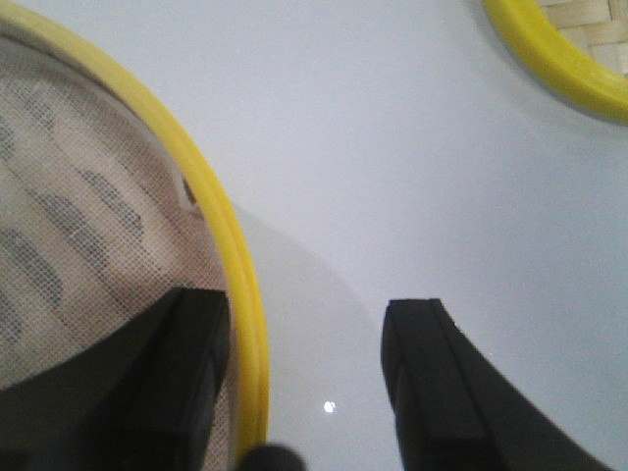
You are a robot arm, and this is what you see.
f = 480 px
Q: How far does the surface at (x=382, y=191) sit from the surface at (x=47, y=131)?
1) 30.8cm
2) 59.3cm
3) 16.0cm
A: 3
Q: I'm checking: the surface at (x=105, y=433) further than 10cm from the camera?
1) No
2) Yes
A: 1
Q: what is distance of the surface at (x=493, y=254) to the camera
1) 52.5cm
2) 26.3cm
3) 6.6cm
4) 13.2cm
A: 2
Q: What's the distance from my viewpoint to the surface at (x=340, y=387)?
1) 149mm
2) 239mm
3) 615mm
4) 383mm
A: 2
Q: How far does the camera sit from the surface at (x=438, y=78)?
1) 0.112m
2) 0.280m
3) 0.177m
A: 2
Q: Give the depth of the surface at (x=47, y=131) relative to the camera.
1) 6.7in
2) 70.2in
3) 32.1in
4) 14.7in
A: 1
